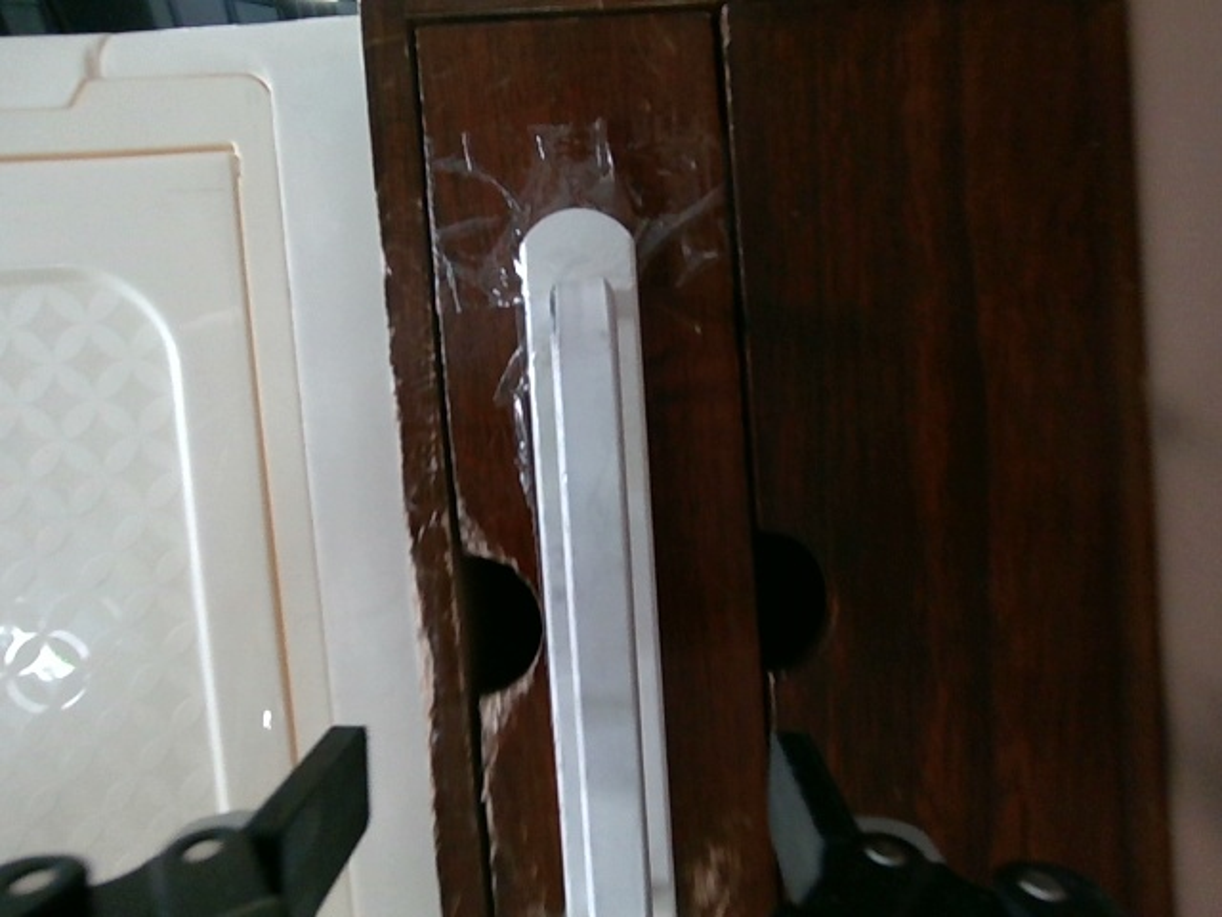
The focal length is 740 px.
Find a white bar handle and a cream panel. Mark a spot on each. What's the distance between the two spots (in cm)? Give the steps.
White bar handle: pixel (590, 633), depth ≈ 18.9 cm
Cream panel: pixel (172, 478), depth ≈ 20.9 cm
Offset across the image ≈ 12.5 cm
Depth offset = 20.9 − 18.9 = 2.0 cm
Distance = √(offset across the image² + depth offset²) = √(12.5² + 2.0²) = 12.7 cm
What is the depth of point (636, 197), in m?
0.194
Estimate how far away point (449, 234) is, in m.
0.192
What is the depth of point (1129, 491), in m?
0.204
